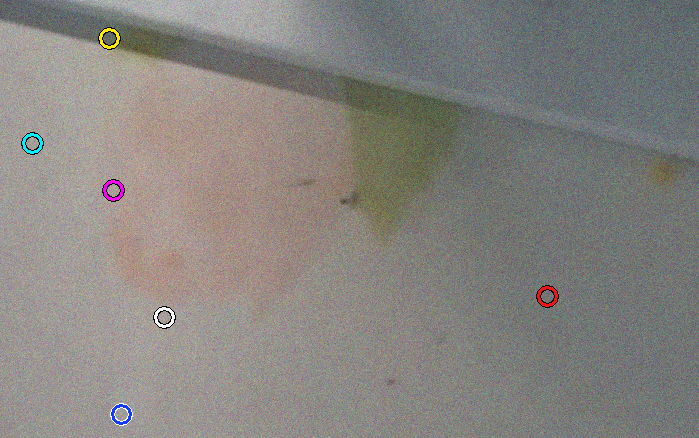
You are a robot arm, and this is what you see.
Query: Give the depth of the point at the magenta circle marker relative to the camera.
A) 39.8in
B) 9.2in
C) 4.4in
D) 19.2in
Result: C
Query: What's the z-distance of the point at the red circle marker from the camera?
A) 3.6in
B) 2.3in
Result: A
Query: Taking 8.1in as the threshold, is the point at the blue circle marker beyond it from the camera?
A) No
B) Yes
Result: A
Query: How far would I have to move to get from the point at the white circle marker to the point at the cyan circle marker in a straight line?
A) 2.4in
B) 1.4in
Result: B
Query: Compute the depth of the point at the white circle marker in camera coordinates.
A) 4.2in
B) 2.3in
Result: A
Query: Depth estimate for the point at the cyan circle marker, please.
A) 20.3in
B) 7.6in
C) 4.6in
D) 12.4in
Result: C
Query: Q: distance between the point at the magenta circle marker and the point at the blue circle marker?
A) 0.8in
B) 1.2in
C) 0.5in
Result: B
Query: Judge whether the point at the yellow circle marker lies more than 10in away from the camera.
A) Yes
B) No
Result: B
